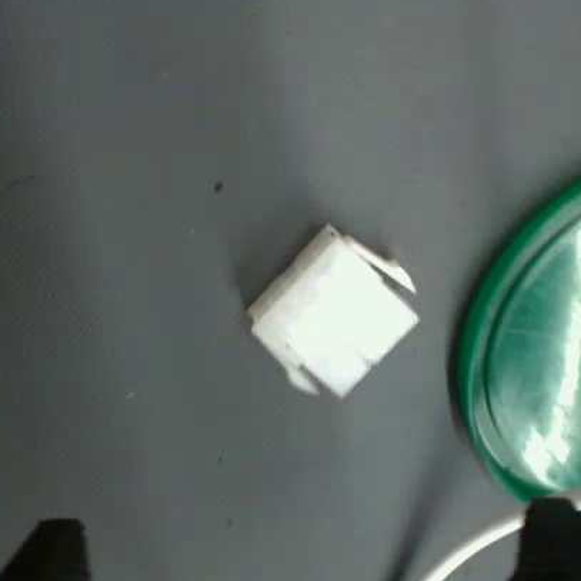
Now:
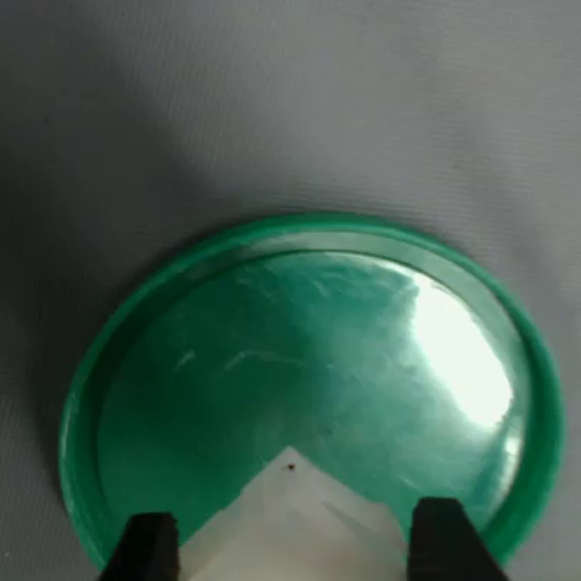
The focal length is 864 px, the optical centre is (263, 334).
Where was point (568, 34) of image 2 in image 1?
out of view
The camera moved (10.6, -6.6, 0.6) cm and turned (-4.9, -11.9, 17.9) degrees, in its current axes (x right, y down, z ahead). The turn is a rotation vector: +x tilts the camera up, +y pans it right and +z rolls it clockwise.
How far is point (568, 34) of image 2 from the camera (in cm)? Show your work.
In image 1: out of view, so can't triangulate
Depth ≈ 13.3 cm
